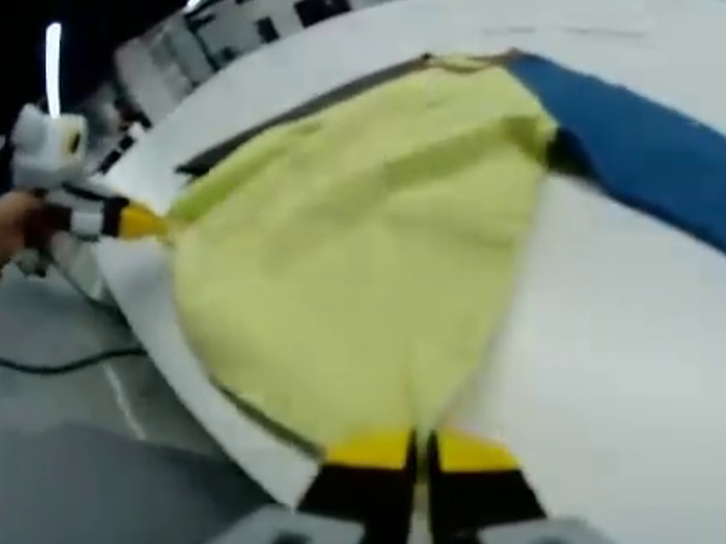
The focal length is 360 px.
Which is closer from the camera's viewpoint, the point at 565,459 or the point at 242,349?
the point at 565,459

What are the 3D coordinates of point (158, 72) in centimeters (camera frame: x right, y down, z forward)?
(-331.8, -302.7, 426.9)

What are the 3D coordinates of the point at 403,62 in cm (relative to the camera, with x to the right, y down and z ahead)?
(5.0, -30.2, 44.7)

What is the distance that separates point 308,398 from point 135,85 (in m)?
6.084

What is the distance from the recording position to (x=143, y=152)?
0.990m

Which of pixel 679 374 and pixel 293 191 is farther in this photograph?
pixel 293 191

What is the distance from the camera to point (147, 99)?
4.336 meters

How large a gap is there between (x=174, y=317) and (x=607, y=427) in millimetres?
310

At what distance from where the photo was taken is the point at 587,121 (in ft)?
0.687

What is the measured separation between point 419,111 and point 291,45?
1064 mm

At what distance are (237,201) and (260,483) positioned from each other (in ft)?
0.716

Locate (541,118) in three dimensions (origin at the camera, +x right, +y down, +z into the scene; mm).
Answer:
(114, -102, 196)

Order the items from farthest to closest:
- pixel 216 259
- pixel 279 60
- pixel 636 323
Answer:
1. pixel 279 60
2. pixel 216 259
3. pixel 636 323

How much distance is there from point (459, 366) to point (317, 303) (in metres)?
0.083

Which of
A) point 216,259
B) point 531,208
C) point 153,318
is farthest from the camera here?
point 153,318

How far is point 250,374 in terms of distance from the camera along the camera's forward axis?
6.87 inches

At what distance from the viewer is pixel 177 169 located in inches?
19.31

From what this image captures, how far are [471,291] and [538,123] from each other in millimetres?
129

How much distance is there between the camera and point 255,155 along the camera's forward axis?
1.087 feet

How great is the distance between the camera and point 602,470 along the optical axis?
95mm

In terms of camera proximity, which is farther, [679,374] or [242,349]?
[242,349]

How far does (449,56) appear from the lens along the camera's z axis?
38.4cm

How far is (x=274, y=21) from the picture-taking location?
106.31 inches
